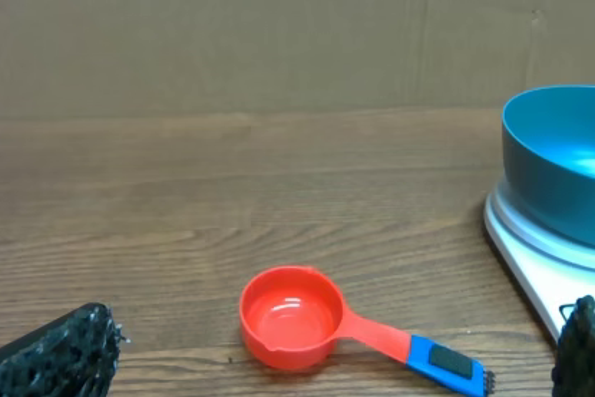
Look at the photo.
Question: my fingertips and the scoop located at (300, 334): how far apart? No need to be exact.
Answer: roughly 21 cm

